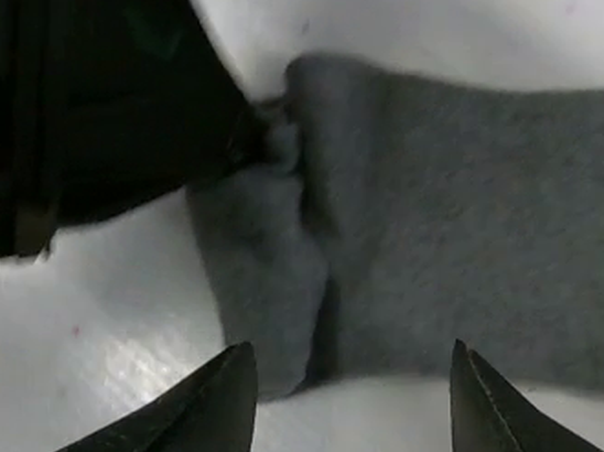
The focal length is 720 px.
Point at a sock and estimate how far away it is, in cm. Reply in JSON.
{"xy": [599, 262], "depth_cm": 20.4}
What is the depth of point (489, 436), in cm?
9.8
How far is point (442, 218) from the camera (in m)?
0.211
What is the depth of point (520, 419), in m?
0.102
